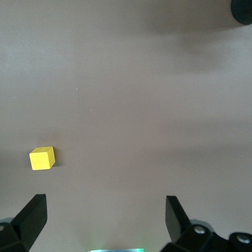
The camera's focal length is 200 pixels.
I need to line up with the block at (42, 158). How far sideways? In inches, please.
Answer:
Left: 7.7in
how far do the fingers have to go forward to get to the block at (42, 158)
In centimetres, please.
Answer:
About 37.1cm
